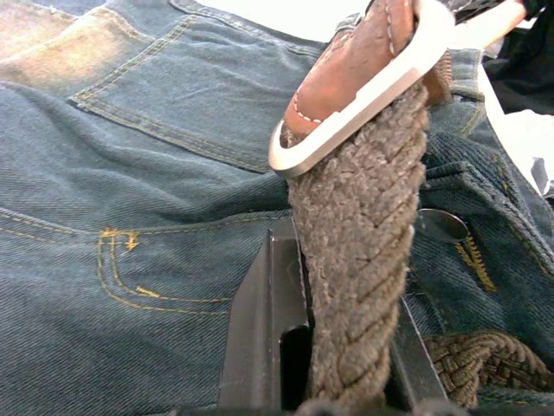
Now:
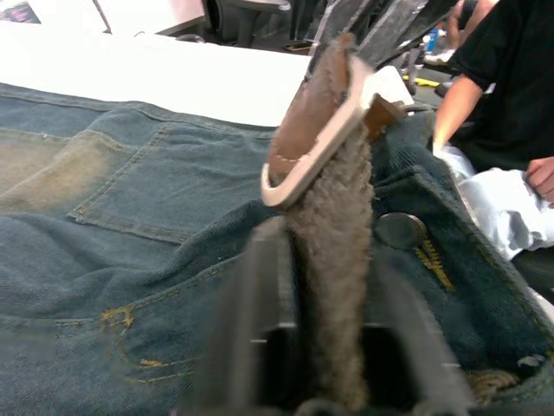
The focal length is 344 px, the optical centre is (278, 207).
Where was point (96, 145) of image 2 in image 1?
[108, 25]
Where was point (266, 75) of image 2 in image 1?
out of view
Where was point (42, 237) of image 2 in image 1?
[37, 115]
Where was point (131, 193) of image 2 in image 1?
[142, 86]
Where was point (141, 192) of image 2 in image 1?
[153, 87]
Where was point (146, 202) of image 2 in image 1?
[158, 99]
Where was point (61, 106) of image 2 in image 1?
out of view
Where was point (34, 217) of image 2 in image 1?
[29, 93]
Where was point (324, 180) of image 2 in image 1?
moved
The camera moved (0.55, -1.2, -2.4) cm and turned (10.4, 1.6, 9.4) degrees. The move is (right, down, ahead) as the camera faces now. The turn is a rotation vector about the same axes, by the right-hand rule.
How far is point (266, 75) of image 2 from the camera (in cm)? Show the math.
Same point in image 1: out of view, so can't triangulate
Estimated depth ≈ 45.5 cm
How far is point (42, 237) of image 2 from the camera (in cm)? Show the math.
Same point in image 1: (37, 115)
Lens distortion: small
With the camera's turn undone = (37, 115) rotated by (-10.4, -1.6, -9.4) degrees = (21, 219)
Disparity in x = 21 − 42 = -21 px
Pixels from centre = 21 − 278 = -257 px
Depth = (focal length × move right − pixels from centre × move ahead) ÷ disparity = (344 × 0.55 − (-257) × (-2.4)) ÷ (-21) = (189.2 − 616.8) ÷ (-21) = -427.6 ÷ (-21) = 20.4 cm
